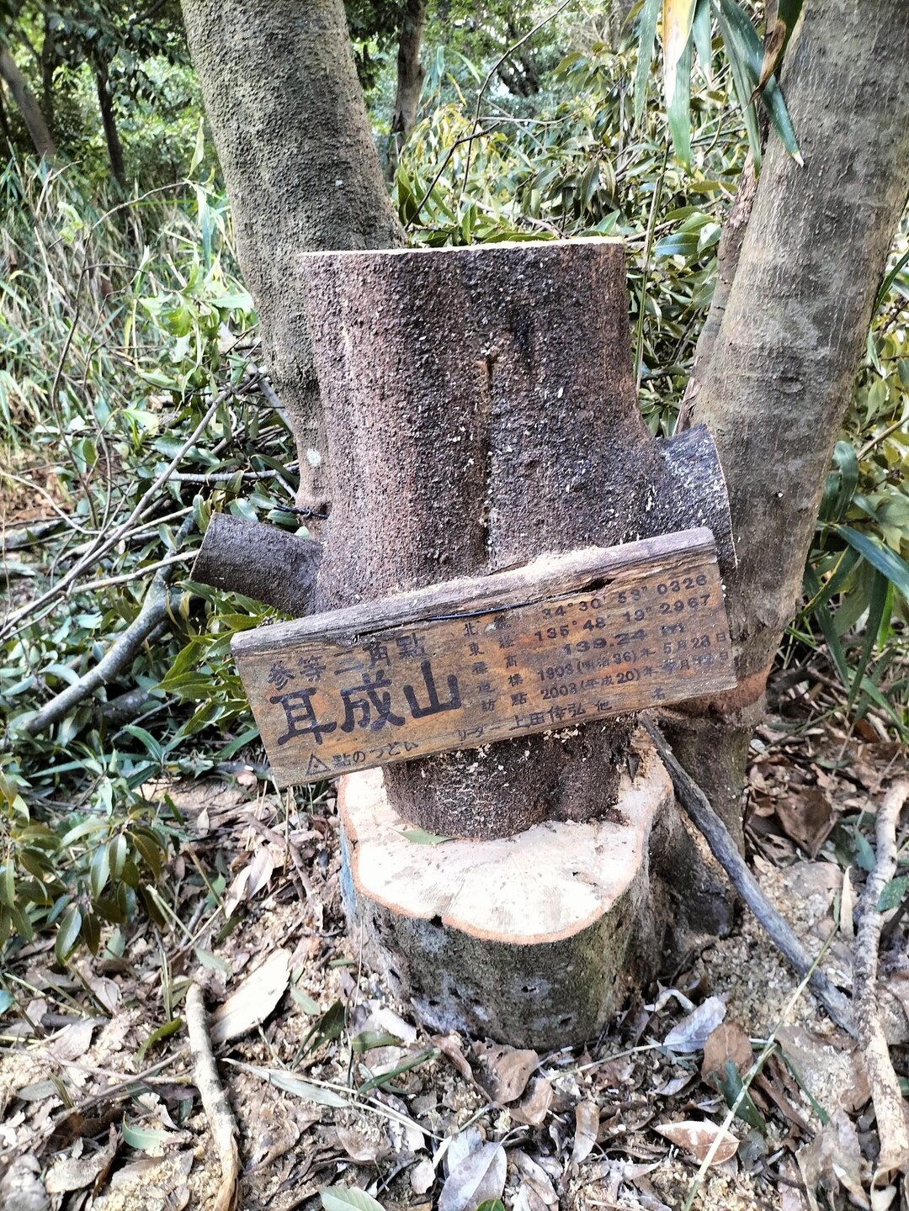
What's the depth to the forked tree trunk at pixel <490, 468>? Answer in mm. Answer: approx. 782 mm
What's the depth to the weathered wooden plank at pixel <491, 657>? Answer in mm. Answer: approx. 763 mm
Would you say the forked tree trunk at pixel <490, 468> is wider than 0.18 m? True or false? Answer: true
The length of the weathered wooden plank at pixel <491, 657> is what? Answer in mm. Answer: approx. 402 mm
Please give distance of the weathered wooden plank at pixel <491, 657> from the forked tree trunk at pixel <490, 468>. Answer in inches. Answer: approx. 6.4 in
